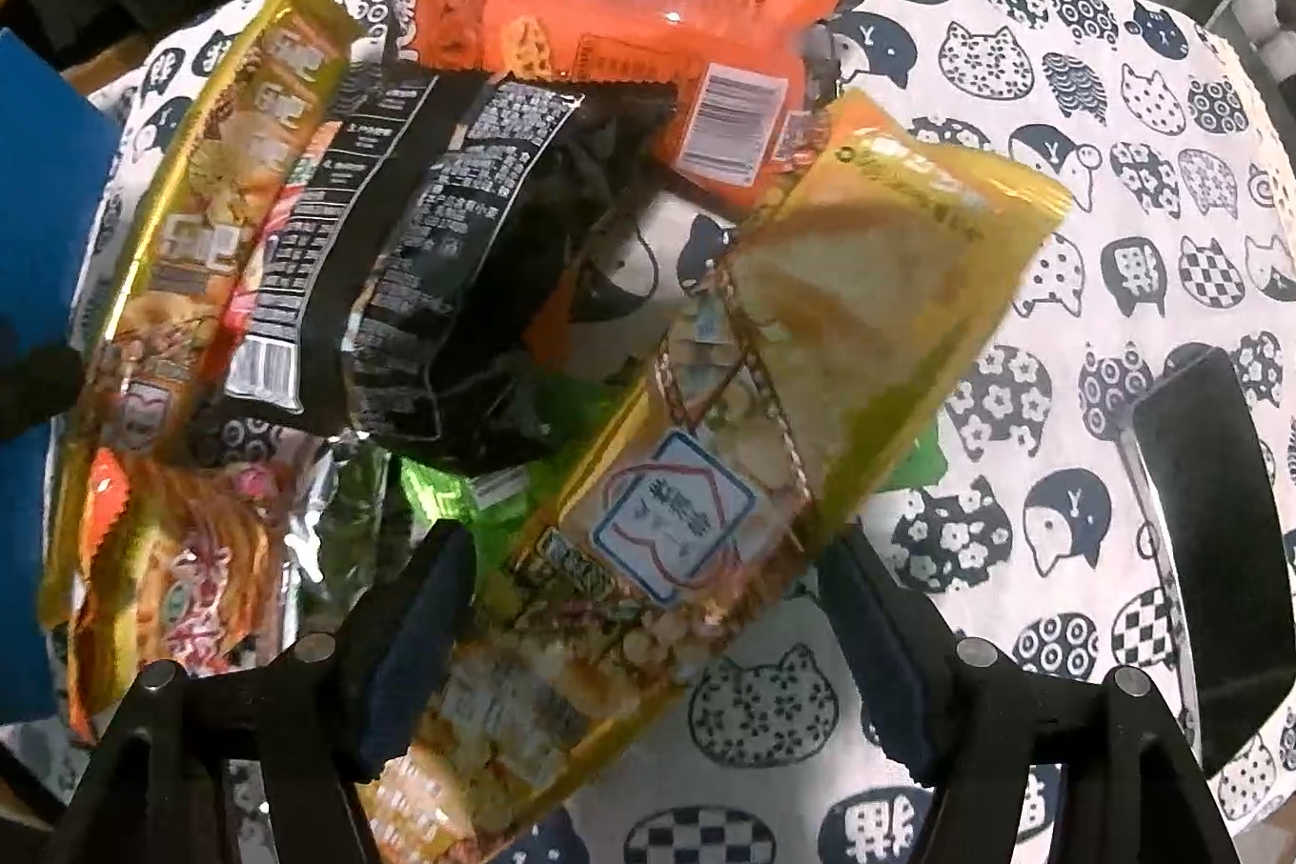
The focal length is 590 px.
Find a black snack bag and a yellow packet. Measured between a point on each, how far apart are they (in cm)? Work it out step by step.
Black snack bag: pixel (450, 204), depth ≈ 10.4 cm
Yellow packet: pixel (847, 311), depth ≈ 7.8 cm
Offset across the image ≈ 7.0 cm
Depth offset = 10.4 − 7.8 = 2.6 cm
Straight-line distance = √(offset across the image² + depth offset²) = √(7.0² + 2.6²) = 7.5 cm
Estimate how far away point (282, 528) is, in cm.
12.4
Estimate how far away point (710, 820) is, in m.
0.128
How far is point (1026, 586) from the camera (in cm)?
14.5
